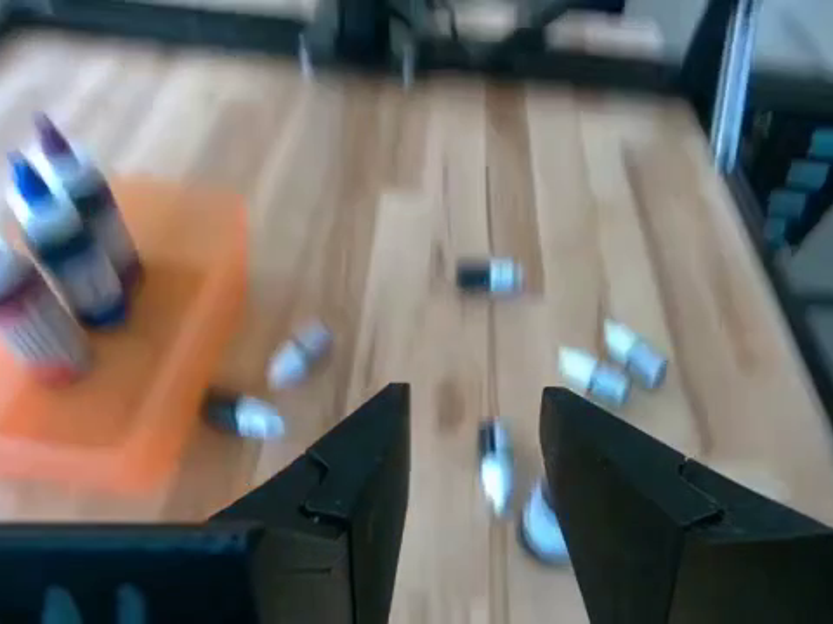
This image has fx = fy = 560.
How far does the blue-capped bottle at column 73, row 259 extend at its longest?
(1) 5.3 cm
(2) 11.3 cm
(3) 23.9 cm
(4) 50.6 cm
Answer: (2)
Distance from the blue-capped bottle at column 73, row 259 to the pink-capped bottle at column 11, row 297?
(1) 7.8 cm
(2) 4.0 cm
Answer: (2)
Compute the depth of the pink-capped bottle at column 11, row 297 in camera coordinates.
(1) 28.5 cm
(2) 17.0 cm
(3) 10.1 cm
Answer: (1)
